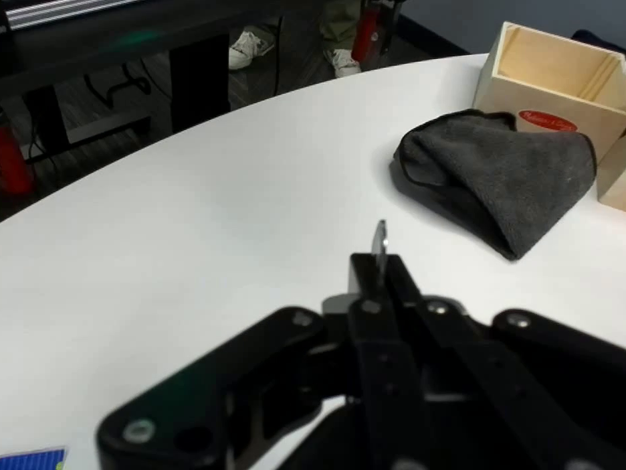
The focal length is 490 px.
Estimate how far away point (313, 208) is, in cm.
40.6
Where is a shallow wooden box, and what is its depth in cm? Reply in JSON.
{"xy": [531, 90], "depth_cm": 46.2}
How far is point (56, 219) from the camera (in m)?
0.369
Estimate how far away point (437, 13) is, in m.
2.082
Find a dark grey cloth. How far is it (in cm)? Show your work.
Position in the image: (501, 177)
Endpoints: (427, 122), (567, 210)
Span in pixels = √((567 - 427)² + (210 - 122)²) = 165 px
Real span ≈ 13.9 cm
Depth = focal length × real span / span in pixels = 490 × 13.9 / 165 = 41.3 cm
